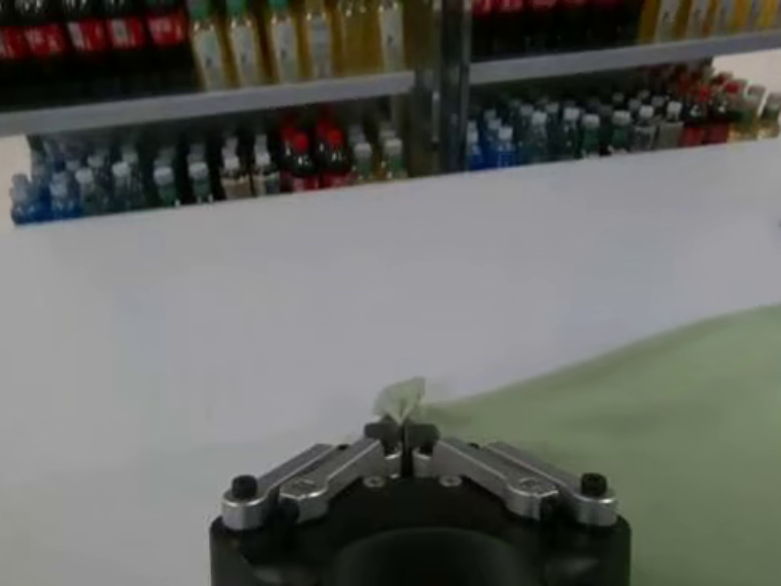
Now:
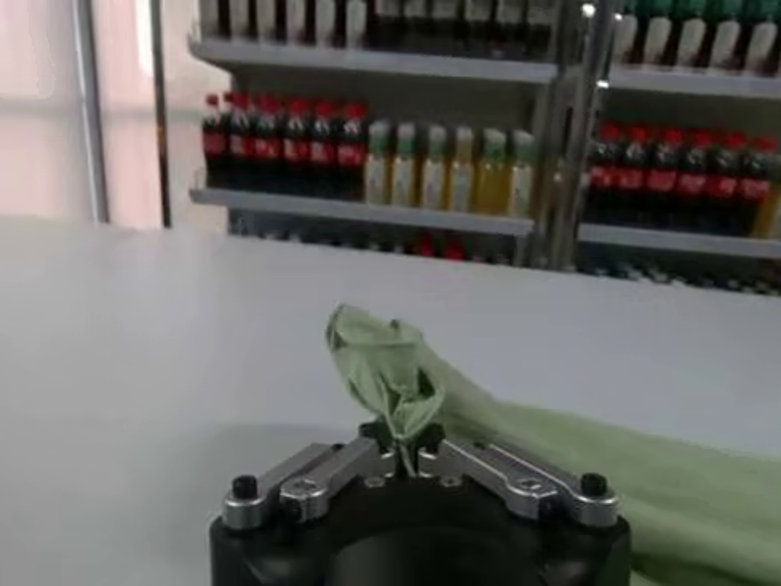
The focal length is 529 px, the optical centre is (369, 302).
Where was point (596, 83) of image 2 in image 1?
out of view
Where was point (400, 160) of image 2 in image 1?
[235, 24]
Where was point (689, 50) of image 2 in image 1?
out of view
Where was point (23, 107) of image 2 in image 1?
out of view
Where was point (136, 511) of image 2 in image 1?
out of view
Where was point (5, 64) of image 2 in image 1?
out of view
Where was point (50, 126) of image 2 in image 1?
out of view
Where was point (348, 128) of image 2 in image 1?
out of view
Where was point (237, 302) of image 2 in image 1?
[88, 388]
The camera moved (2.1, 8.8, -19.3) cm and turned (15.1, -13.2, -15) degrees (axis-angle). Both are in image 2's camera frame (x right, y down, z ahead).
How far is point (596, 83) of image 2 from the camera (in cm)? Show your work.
Match in image 1: out of view, so can't triangulate
Depth by eye ≈ 109.1 cm
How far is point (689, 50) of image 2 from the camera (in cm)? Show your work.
Match in image 1: out of view, so can't triangulate
Depth by eye ≈ 117.1 cm
